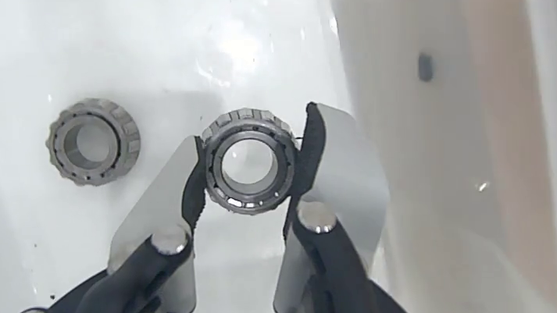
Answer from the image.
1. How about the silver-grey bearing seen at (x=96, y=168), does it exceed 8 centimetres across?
No.
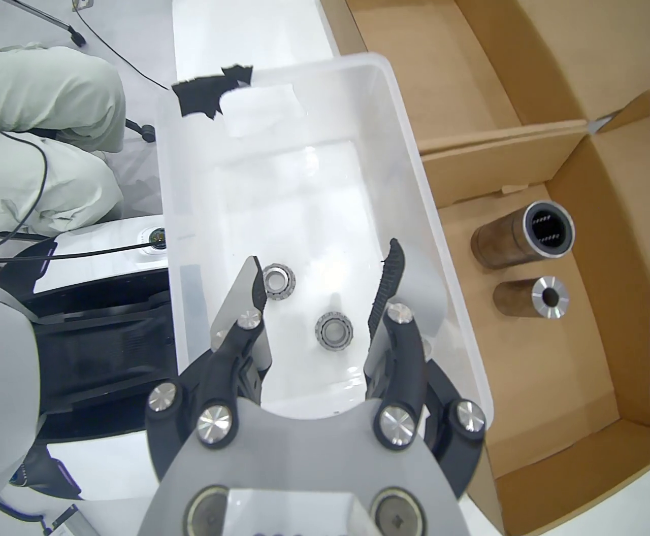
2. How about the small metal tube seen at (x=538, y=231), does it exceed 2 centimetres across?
Yes.
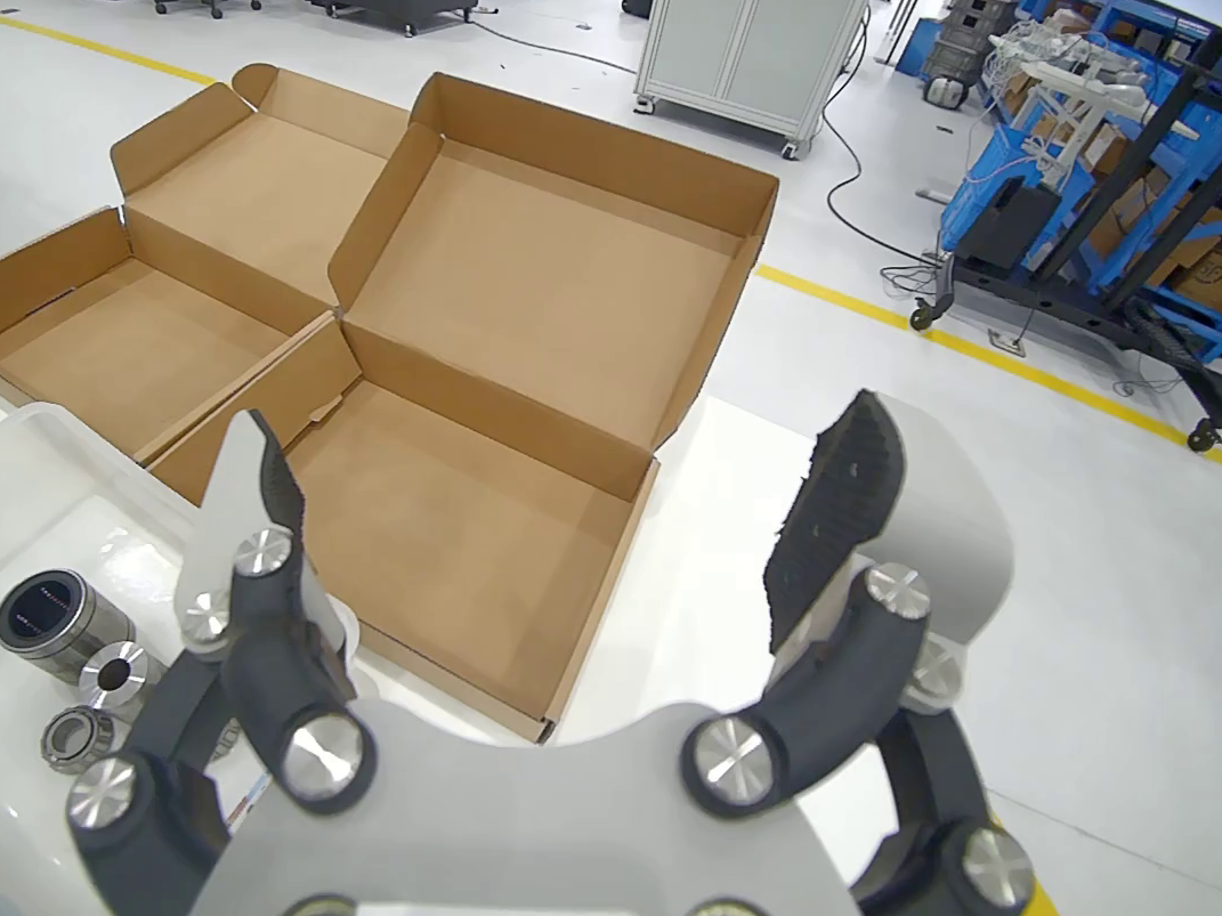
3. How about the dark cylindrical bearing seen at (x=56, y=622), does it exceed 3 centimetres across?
Yes.
